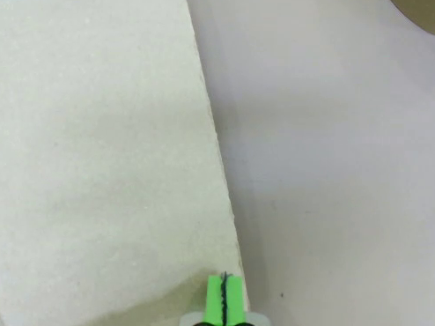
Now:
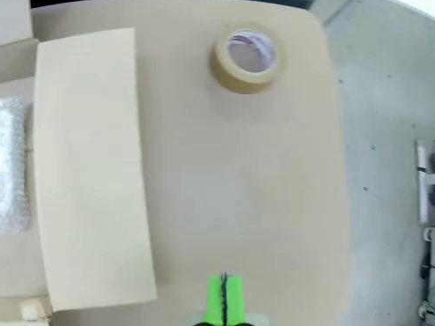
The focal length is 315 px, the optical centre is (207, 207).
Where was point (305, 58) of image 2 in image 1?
out of view
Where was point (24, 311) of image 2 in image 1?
out of view
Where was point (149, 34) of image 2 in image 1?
out of view
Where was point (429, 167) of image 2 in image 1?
out of view
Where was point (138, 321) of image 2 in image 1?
out of view
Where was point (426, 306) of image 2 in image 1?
out of view
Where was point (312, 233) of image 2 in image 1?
out of view
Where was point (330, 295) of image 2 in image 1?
out of view
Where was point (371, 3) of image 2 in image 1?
out of view
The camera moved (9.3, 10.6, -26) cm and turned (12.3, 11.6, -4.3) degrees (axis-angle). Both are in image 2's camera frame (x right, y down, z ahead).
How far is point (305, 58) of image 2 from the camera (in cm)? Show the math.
In image 1: out of view, so can't triangulate
Estimated depth ≈ 50.1 cm
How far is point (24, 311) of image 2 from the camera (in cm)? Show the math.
In image 1: out of view, so can't triangulate
Estimated depth ≈ 31.6 cm
